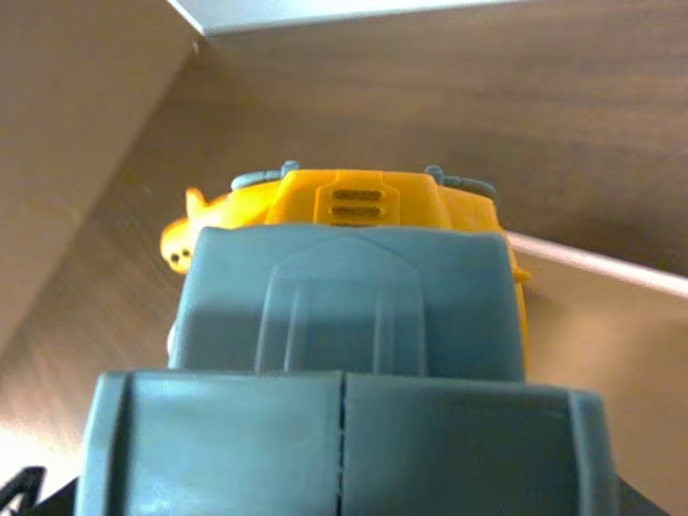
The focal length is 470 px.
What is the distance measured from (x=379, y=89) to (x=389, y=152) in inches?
3.78

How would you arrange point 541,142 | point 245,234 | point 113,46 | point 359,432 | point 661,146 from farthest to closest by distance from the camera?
point 113,46, point 541,142, point 661,146, point 245,234, point 359,432

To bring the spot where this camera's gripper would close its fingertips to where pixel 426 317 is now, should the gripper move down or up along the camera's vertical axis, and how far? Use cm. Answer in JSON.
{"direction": "up", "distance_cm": 2.6}

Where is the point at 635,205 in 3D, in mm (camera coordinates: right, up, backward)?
(191, 34, -308)

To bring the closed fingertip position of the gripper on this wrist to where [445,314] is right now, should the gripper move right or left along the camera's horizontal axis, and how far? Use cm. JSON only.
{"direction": "right", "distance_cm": 1.8}

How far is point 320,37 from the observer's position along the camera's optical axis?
63.0 cm

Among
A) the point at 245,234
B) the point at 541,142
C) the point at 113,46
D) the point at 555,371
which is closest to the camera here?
the point at 245,234

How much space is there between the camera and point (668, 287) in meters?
0.277

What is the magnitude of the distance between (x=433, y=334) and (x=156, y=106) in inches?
36.75

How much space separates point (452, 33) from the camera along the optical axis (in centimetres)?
48.1

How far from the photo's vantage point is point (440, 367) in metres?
0.068

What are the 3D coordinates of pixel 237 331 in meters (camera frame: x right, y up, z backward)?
(-0.017, -0.011, -0.071)

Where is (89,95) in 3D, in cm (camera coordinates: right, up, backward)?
(-45.2, 28.9, -80.6)

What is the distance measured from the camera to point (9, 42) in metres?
0.714

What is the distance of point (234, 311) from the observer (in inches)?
2.86

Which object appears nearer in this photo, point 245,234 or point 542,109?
point 245,234

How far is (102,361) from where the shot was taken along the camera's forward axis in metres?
0.598

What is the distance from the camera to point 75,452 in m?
0.547

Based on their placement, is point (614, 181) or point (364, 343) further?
point (614, 181)

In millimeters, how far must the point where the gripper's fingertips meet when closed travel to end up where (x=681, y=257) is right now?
279

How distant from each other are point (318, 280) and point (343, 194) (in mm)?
23

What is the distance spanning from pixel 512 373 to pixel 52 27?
0.933 meters

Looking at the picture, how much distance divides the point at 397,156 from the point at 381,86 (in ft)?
0.356

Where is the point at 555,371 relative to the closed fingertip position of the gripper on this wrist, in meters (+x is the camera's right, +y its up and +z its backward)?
(0.134, -0.036, -0.197)

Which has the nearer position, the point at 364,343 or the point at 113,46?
the point at 364,343

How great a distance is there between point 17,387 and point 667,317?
0.839m

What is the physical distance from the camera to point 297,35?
0.671m
